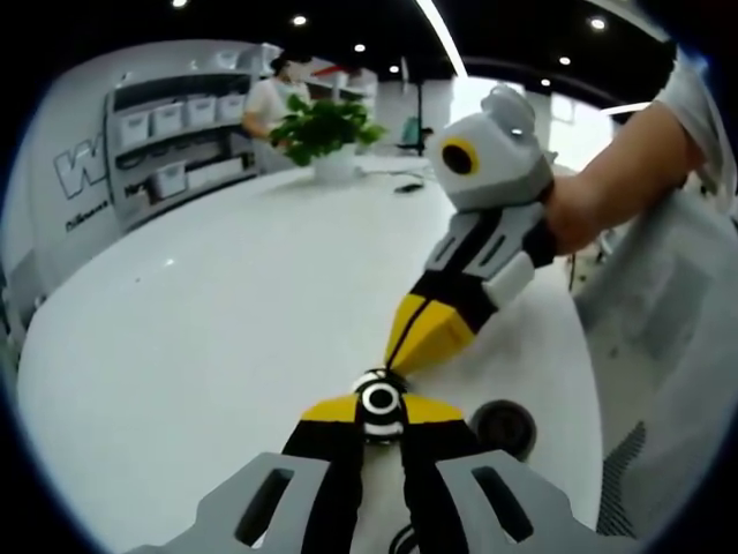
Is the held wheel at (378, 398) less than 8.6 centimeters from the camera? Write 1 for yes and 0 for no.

0

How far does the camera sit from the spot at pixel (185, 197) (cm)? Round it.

Approx. 158 centimeters.

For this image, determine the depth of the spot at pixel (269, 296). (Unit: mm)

Approx. 233 millimeters.

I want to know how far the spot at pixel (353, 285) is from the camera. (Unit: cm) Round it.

Approx. 25 centimeters.

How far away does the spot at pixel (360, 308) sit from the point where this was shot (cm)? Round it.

Approx. 22 centimeters.

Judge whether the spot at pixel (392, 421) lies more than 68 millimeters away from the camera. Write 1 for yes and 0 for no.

1

